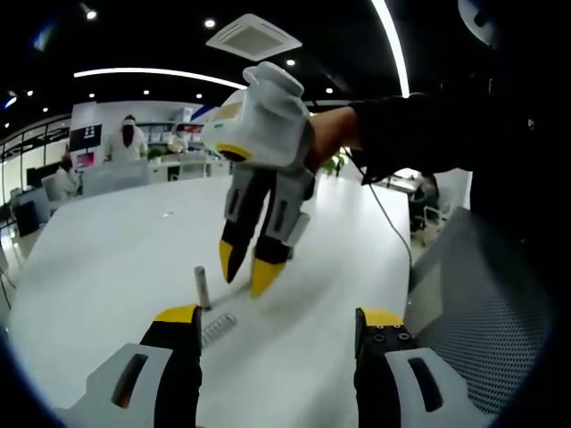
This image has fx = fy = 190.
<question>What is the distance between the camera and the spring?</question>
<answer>~17.5 centimetres</answer>
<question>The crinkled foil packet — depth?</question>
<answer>I'd need a view that shows the crinkled foil packet, and this one doesn't.</answer>
